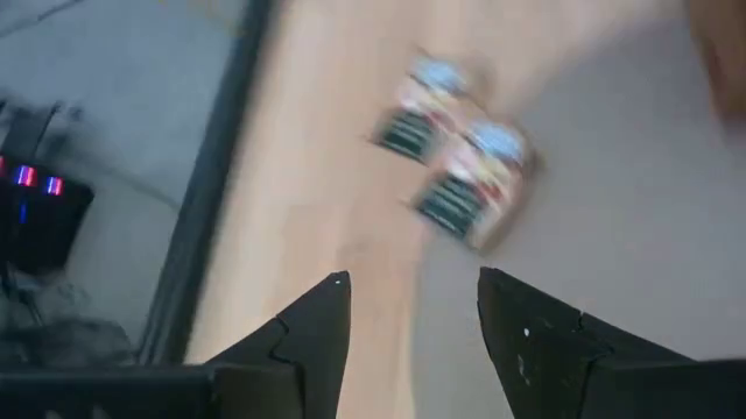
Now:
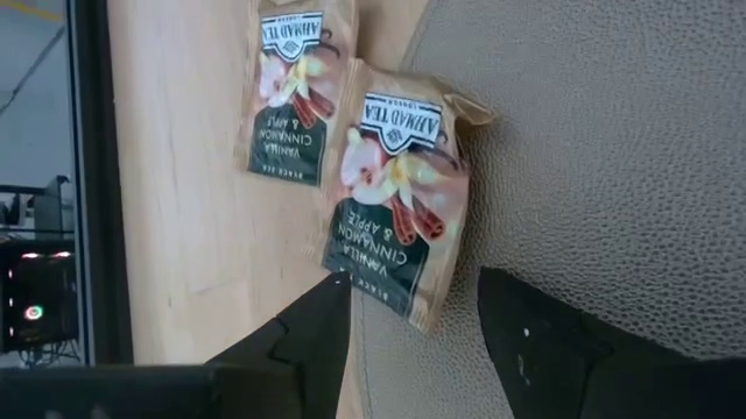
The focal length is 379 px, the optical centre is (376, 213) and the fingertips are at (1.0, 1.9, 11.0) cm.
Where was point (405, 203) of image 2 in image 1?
[484, 181]
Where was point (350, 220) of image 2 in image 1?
[444, 183]
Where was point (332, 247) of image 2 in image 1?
[428, 195]
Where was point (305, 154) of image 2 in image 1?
[424, 144]
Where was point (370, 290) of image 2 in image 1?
[445, 224]
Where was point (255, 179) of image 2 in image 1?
[382, 149]
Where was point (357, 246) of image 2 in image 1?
[444, 197]
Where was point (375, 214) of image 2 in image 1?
[463, 183]
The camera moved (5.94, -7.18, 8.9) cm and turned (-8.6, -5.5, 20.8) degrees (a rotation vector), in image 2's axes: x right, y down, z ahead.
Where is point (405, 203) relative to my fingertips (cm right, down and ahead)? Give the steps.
In image 1: (484, 181)
Lens distortion: small
With the camera's turn undone = (484, 181) rotated by (8.6, 5.5, -20.8) degrees = (498, 76)
Shift in y = 76 − 203 = -127 px
Pixels from centre = 76 − 213 = -137 px
Depth = (focal length × move down − pixels from centre × move ahead) ÷ shift = (379 × (-7.18) − (-137) × 8.9) ÷ (-127) = (-2721.22 − (-1219.3)) ÷ (-127) = -1501.92 ÷ (-127) = 11.8 cm
Right of the camera = (x − centre x) × depth ÷ focal length = (405 − 376) × 11.8 ÷ 379 = 0.9 cm
Down from the camera = (y − centre y) × depth ÷ focal length = (203 − 213) × 11.8 ÷ 379 = -0.3 cm
From the fingertips = (right, down, depth) − fingertips = (0.9, -0.3, 11.8) − (1.0, 1.9, 11.0) = (-0.1, -2.2, 0.8) cm
Would closing now pinch that exact spot? no
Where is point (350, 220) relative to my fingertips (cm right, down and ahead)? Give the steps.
In image 1: (444, 183)
Lens distortion: small
With the camera's turn undone = (444, 183) rotated by (8.6, 5.5, -20.8) degrees = (458, 94)
Shift in y = 94 − 220 = -126 px
Pixels from centre = 94 − 213 = -119 px
Depth = (focal length × move down − pixels from centre × move ahead) ÷ shift = (379 × (-7.18) − (-119) × 8.9) ÷ (-126) = (-2721.22 − (-1059.1)) ÷ (-126) = -1662.12 ÷ (-126) = 13.2 cm
Right of the camera = (x − centre x) × depth ÷ focal length = (350 − 376) × 13.2 ÷ 379 = -0.9 cm
Down from the camera = (y − centre y) × depth ÷ focal length = (220 − 213) × 13.2 ÷ 379 = 0.2 cm
From the fingertips = (right, down, depth) − fingertips = (-0.9, 0.2, 13.2) − (1.0, 1.9, 11.0) = (-1.9, -1.7, 2.2) cm
Would closing now pinch that exact spot? no
